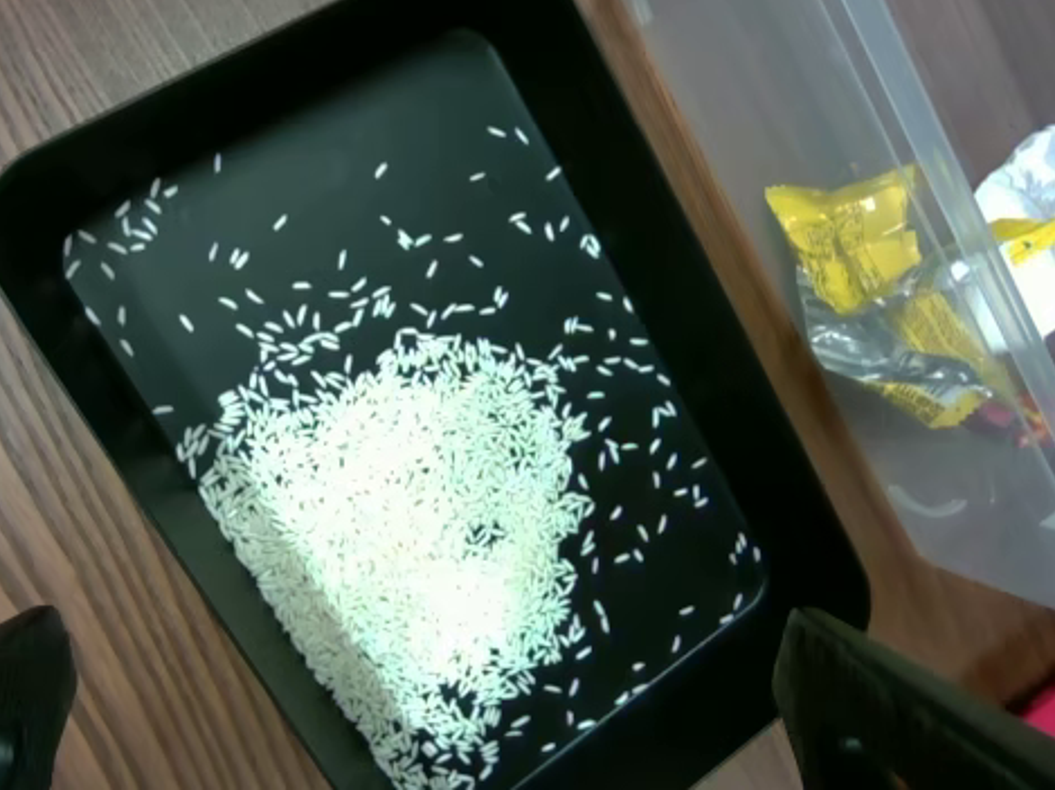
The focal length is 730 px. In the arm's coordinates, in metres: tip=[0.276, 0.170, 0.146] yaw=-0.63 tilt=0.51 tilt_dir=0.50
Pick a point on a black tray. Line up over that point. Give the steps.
Black tray: pixel (442, 59)
Spot straight below the gripper: (321, 490)
Gap right in the picture ≈ 0.040 m
Gap up in the picture ≈ 0.148 m
Picture right, in the arm's axes = (cos(yaw), sin(yaw)) = (cos(-0.63), sin(-0.63)) = (0.808, -0.589)
Picture up, in the arm's axes = (-sin(yaw), cos(yaw)) = (0.589, 0.808)
Move = gap right · picture right + gap up · picture up = 0.040 · (0.808, -0.589) + 0.148 · (0.589, 0.808) = (0.119, 0.096) m
Target = tip + move = (0.276, 0.170) + (0.119, 0.096) = (0.395, 0.266) m
Distance to move = √(0.119² + 0.096²) = 0.153 m
Lined up before the move (within 0.02 m)? 0.153 ≥ 0.02, so no
